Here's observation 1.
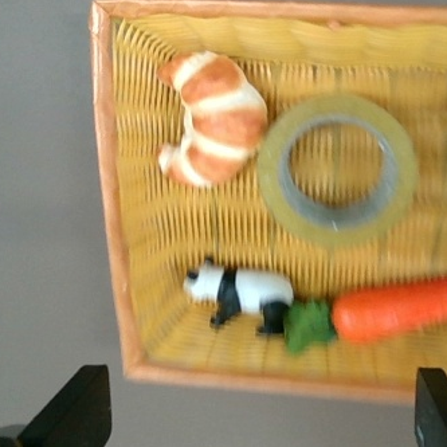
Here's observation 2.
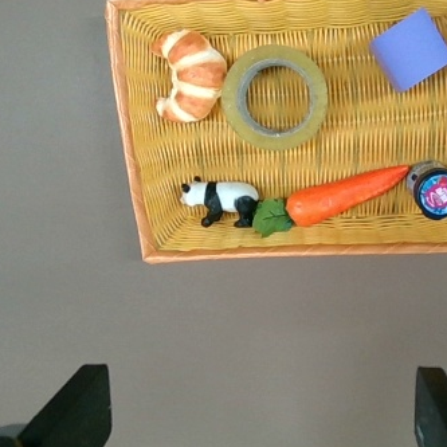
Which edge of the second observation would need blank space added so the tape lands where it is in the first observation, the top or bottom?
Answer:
Top.
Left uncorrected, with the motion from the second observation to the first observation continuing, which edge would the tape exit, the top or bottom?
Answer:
Bottom.
